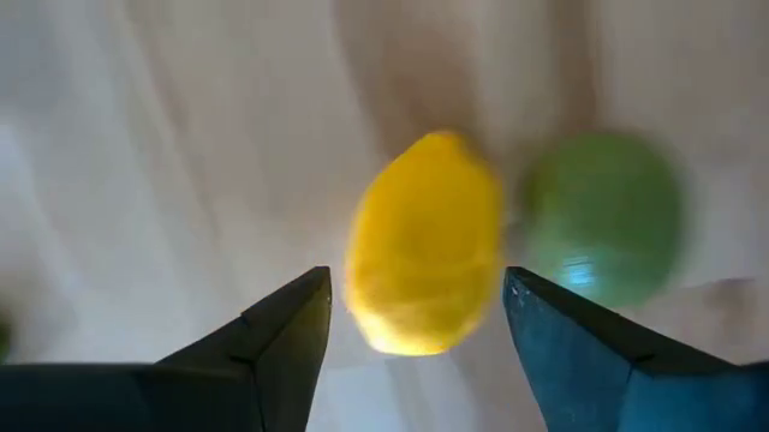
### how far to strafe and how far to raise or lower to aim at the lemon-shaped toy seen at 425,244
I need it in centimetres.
right: 0.1 centimetres, up: 1.3 centimetres

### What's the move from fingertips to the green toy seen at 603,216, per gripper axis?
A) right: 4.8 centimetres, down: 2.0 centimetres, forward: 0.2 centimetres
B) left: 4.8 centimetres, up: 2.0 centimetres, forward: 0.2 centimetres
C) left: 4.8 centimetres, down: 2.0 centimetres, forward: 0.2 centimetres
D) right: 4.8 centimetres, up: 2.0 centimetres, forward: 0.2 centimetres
D

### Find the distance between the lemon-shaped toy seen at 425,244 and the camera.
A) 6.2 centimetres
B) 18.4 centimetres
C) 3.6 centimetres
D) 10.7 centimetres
D

